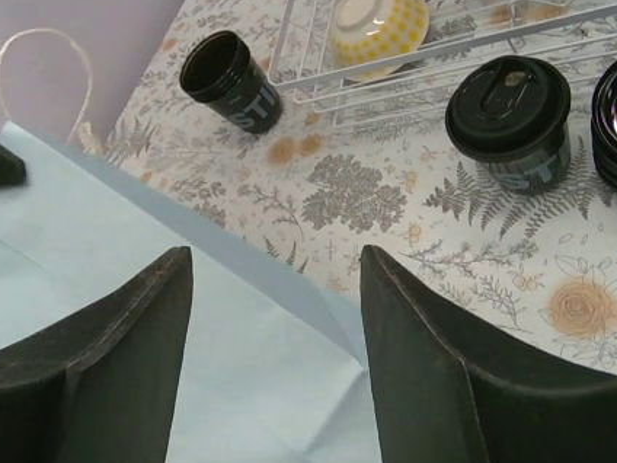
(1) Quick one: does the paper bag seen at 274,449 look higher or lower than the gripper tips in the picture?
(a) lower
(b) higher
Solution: a
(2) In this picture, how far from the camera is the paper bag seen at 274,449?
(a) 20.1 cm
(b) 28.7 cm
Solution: b
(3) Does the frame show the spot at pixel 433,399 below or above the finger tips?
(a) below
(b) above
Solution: a
